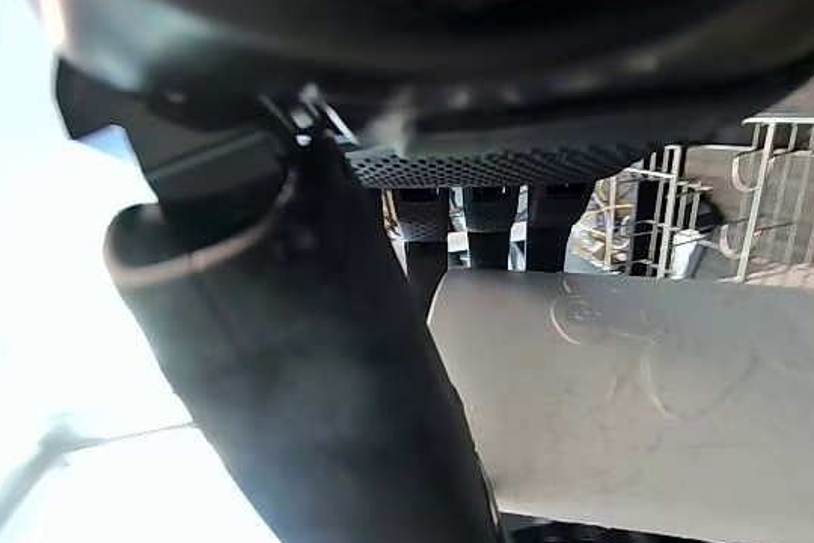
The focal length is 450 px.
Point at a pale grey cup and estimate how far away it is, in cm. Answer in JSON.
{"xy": [674, 409], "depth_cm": 8.9}
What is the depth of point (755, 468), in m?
0.088
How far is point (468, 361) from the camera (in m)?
0.106
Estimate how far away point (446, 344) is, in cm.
10.9
